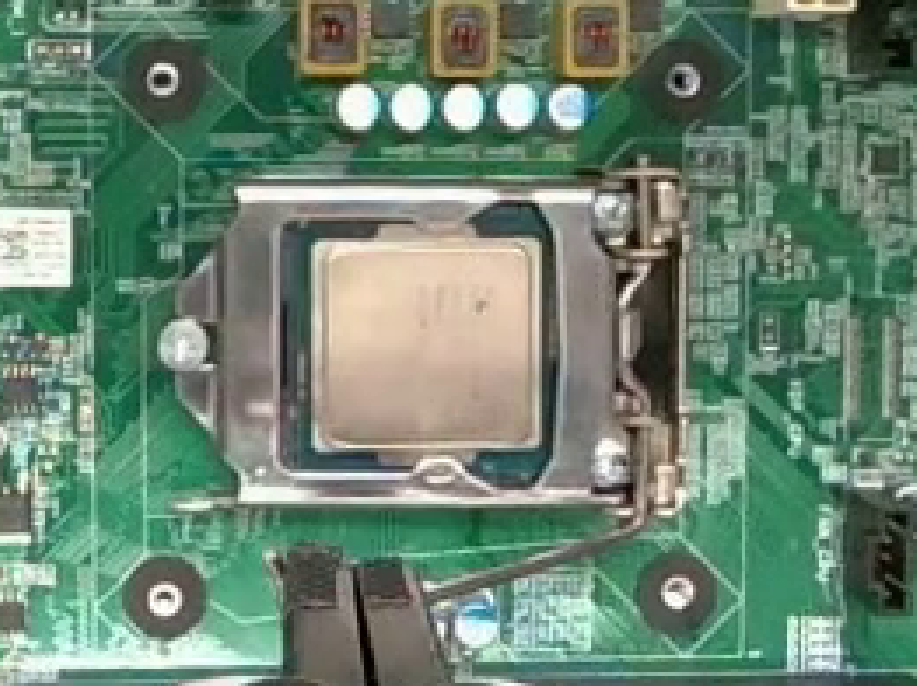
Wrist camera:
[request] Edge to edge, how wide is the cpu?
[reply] Best guess: 3 cm.
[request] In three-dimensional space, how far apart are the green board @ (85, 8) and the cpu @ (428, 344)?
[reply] 7 cm
